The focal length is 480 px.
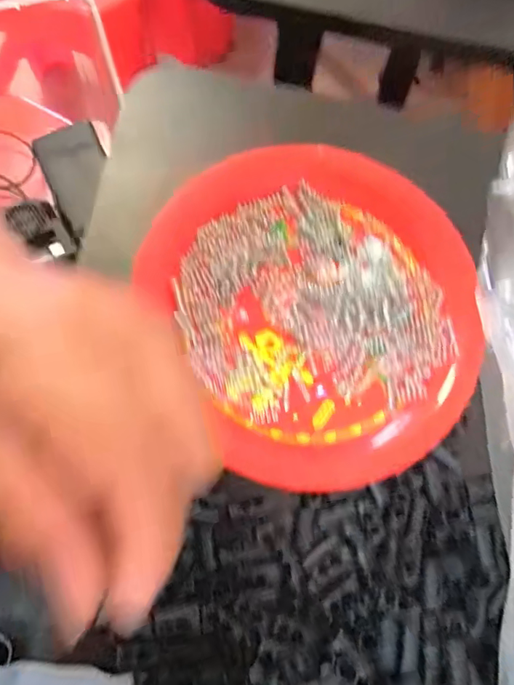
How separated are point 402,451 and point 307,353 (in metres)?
0.064

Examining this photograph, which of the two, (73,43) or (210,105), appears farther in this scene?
(73,43)

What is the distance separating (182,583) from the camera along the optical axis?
0.660 ft

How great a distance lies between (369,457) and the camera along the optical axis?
0.224 metres

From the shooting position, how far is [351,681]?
186mm

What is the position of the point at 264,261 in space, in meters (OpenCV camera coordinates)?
(0.004, -0.042, 0.248)

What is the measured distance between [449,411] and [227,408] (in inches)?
4.10

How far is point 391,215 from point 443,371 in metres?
0.087

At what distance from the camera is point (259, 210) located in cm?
25.3

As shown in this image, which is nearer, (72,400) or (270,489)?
(72,400)

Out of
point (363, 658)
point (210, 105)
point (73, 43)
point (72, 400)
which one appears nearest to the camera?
point (72, 400)

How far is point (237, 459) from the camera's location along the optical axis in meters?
0.216

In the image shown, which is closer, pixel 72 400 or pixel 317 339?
pixel 72 400

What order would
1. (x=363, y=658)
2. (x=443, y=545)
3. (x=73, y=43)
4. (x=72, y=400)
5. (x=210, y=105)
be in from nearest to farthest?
(x=72, y=400), (x=363, y=658), (x=443, y=545), (x=210, y=105), (x=73, y=43)

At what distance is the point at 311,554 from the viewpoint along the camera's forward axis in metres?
0.209

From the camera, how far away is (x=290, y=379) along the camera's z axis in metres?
0.235

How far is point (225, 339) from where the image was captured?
0.237 meters

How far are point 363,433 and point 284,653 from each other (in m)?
0.098

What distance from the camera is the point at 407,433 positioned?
0.228 meters

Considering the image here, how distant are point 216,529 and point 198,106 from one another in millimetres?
232

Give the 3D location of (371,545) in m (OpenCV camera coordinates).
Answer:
(0.050, 0.088, 0.212)

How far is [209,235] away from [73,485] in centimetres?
16.2

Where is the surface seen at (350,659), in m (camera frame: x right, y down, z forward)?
(0.037, 0.125, 0.191)
